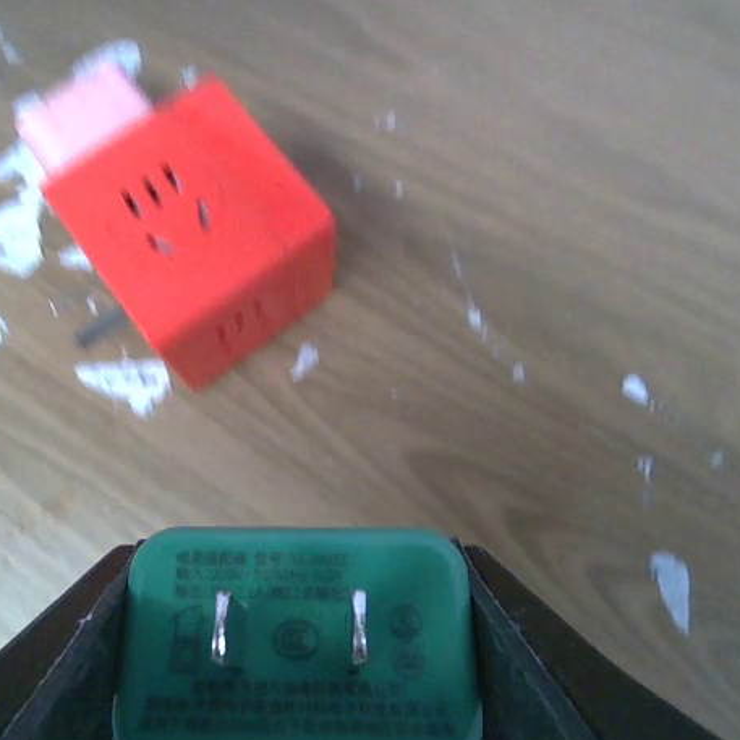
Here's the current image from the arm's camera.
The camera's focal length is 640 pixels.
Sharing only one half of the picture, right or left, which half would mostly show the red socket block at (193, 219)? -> Left.
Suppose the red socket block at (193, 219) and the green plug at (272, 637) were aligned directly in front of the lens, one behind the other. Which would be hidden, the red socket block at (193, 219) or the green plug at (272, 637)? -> The red socket block.
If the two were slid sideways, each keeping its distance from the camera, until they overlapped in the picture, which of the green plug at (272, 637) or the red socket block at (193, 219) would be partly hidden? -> The red socket block.
